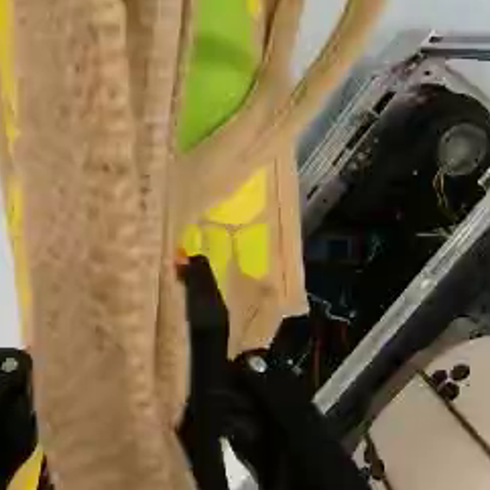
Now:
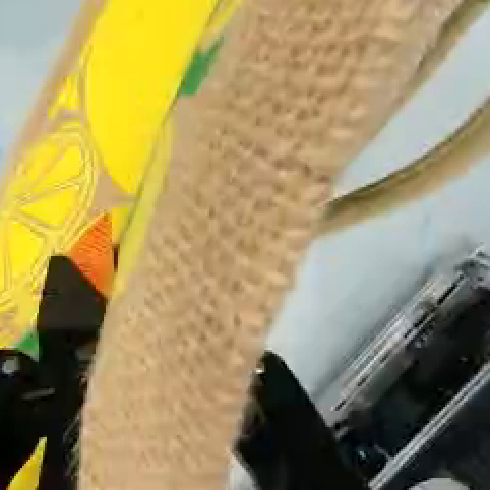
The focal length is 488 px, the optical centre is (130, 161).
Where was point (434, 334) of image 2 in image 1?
[376, 151]
